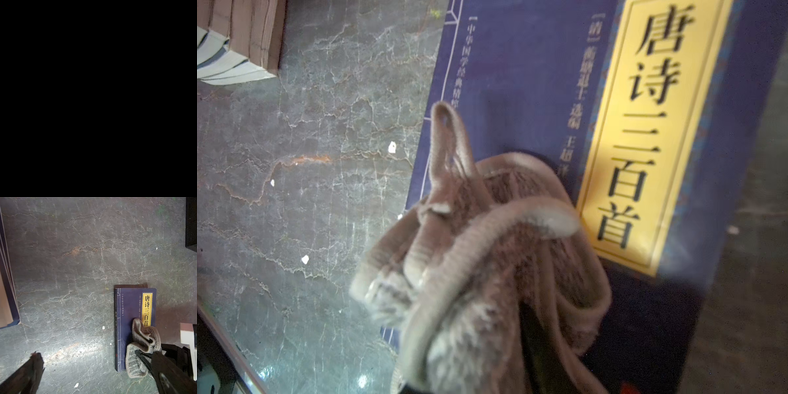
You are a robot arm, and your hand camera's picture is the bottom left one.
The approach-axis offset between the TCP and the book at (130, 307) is 17 cm.
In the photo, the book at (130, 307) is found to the right of the gripper.
